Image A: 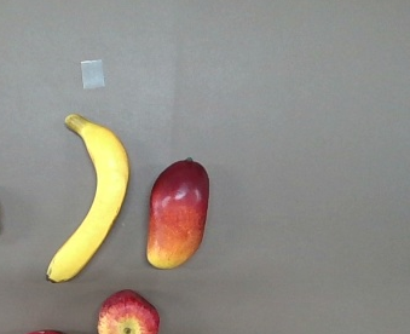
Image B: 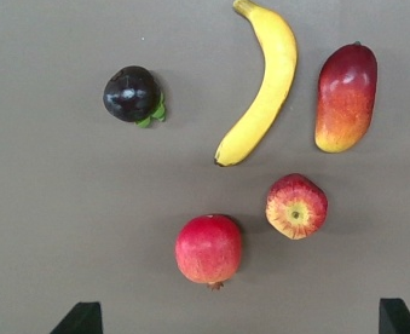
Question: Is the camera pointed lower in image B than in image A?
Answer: yes

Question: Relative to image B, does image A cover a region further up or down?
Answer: up

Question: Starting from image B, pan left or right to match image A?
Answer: right

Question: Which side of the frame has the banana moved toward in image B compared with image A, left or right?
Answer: right

